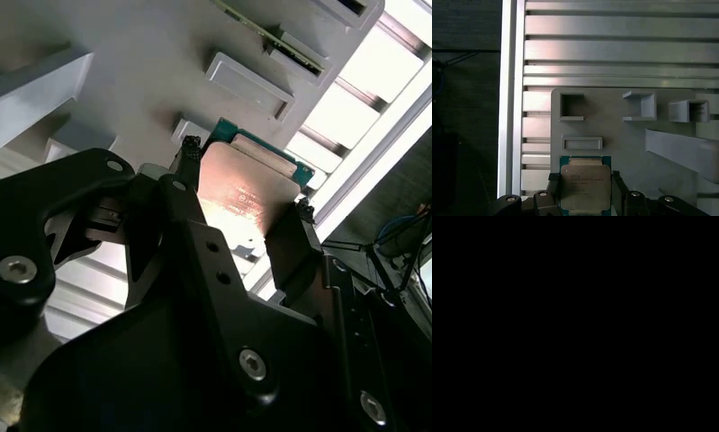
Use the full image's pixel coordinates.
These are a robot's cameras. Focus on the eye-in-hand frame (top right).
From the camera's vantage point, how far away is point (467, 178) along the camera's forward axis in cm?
110.7

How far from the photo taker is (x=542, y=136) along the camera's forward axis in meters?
0.27

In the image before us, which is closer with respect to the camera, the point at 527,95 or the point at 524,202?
the point at 524,202

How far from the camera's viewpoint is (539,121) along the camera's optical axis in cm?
27.3

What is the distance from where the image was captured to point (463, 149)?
3.668ft

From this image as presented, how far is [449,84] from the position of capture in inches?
45.01

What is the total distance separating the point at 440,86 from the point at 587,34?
3.972 ft

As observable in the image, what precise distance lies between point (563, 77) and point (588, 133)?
0.09 metres

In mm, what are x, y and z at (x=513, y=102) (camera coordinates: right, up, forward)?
(-96, 12, 278)

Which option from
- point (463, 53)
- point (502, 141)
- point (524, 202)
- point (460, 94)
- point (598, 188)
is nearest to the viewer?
point (524, 202)

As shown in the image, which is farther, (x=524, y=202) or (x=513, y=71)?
(x=513, y=71)

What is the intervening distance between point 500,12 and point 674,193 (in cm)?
133.9

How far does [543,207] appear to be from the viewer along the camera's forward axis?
93mm

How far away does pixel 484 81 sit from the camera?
3.759 feet

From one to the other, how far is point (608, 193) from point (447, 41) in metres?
1.43

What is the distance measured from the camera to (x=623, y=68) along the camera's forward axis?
27.6cm

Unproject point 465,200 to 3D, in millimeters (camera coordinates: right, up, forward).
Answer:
(-681, -568, 1101)
